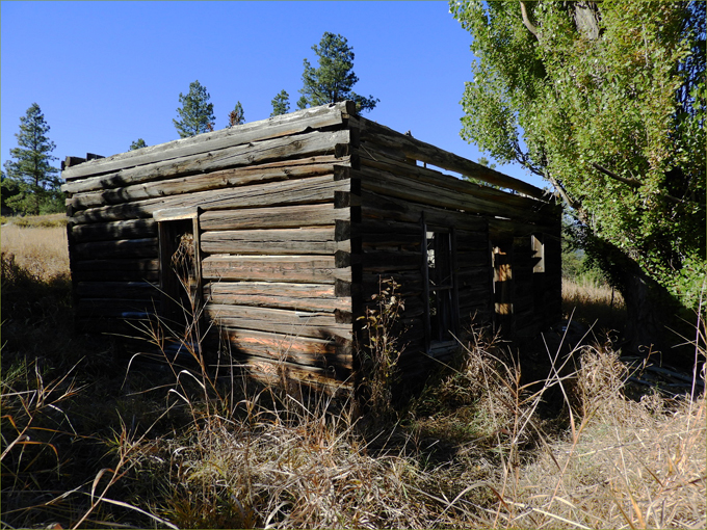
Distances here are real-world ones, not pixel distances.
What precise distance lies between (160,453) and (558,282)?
10735 mm

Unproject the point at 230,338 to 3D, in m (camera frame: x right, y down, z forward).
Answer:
(-1.78, 1.06, 6.18)

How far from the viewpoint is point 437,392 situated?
556cm

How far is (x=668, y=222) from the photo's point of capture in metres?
7.05

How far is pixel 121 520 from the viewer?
9.97 ft

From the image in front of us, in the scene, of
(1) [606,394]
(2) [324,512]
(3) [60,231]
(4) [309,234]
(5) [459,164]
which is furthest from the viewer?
(3) [60,231]

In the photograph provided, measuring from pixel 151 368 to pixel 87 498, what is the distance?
3.83m

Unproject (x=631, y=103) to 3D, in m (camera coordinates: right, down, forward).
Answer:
(4.44, -2.58, 6.82)

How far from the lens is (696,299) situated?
22.0ft

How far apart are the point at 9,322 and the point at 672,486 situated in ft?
33.1

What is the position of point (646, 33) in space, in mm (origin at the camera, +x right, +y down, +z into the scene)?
(4563, -3607, 6668)

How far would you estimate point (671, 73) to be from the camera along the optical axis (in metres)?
7.18

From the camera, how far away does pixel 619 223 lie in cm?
738

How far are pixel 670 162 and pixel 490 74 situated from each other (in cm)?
515

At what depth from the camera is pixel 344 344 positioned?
503cm

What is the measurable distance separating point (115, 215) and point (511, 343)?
7.75 metres

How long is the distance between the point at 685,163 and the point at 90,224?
10.3 metres

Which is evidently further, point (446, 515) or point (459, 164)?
point (459, 164)

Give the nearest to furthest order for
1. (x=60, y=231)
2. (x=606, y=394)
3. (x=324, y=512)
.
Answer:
(x=324, y=512) < (x=606, y=394) < (x=60, y=231)

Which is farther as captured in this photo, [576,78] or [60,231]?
[60,231]

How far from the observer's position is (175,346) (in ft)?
22.3

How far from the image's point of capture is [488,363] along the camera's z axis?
5148 mm

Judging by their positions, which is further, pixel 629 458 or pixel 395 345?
pixel 395 345
